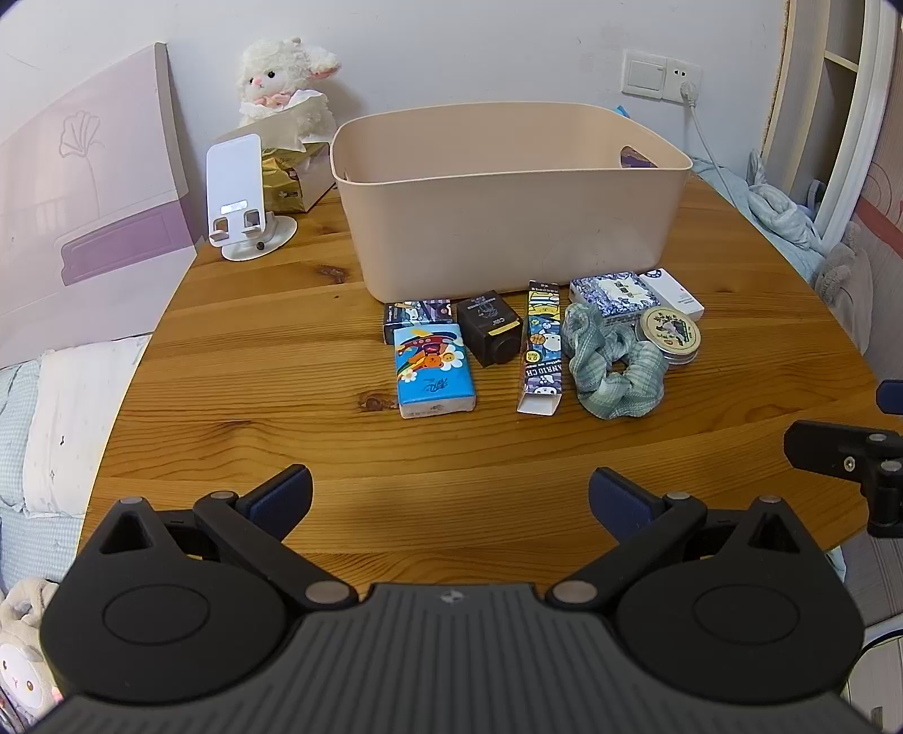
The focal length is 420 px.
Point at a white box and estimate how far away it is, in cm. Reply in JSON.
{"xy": [678, 294], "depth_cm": 32.3}
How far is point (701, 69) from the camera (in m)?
0.543
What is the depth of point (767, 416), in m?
0.255
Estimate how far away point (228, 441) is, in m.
0.263
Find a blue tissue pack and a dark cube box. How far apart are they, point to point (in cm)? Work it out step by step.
Blue tissue pack: pixel (433, 371), depth ≈ 26.8 cm
Dark cube box: pixel (490, 328), depth ≈ 27.8 cm
Difference across the image ≈ 4.7 cm
Depth difference = 27.8 - 26.8 = 1.0 cm
Distance = √(difference across the image² + depth difference²) = √(4.7² + 1.0²) = 4.8 cm
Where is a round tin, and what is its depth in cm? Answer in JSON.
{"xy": [670, 335], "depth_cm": 28.4}
